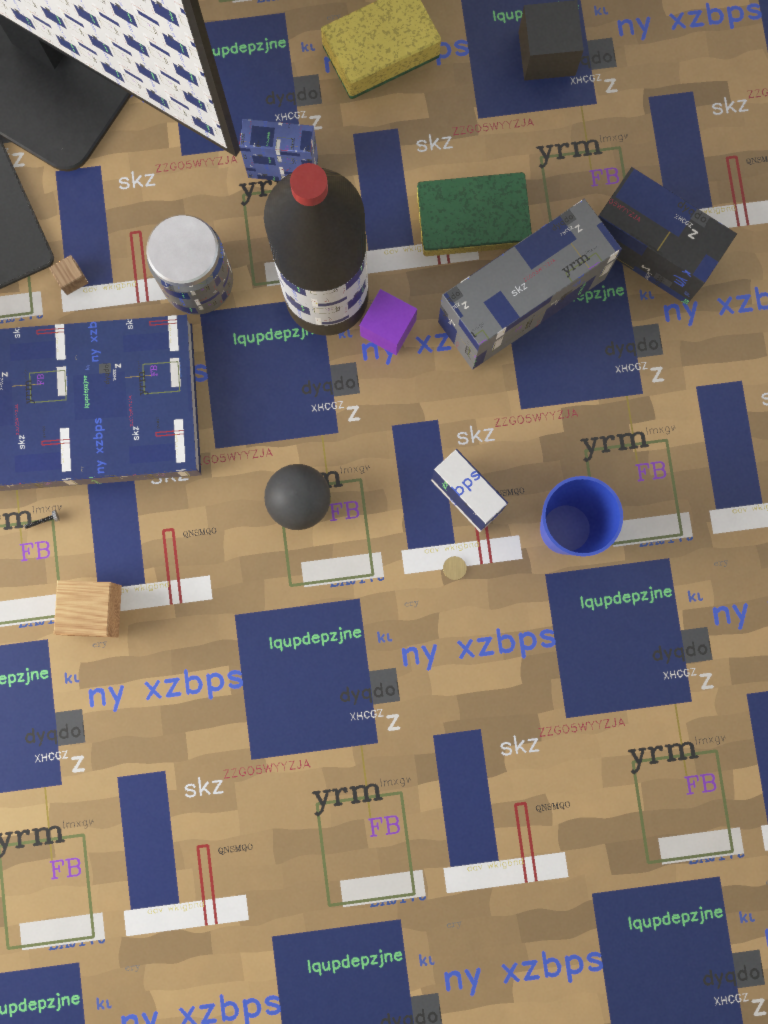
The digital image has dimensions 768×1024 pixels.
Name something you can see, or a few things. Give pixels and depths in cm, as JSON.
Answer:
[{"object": "box", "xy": [664, 236], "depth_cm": 124.1}]

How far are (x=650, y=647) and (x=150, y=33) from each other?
29.41 inches

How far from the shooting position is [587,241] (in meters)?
1.216

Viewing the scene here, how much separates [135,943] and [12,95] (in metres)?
0.890

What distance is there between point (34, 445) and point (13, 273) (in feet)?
0.634

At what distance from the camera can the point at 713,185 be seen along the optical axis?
1.326m

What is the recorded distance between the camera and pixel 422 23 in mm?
1308

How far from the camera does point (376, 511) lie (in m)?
1.284

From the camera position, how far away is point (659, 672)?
1263mm

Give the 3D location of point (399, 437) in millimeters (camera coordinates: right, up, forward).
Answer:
(16, 77, 1293)

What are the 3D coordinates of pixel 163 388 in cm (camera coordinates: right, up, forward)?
(-22.4, 12.6, 126.4)

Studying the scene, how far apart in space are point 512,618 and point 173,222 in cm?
51.9

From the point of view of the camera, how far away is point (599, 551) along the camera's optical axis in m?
1.168

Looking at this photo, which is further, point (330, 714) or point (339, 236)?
point (330, 714)

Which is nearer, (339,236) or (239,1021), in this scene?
(339,236)

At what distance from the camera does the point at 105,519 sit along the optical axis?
1.283 m

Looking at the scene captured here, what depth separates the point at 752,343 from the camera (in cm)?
130.5

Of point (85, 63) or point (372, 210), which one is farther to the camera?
point (372, 210)
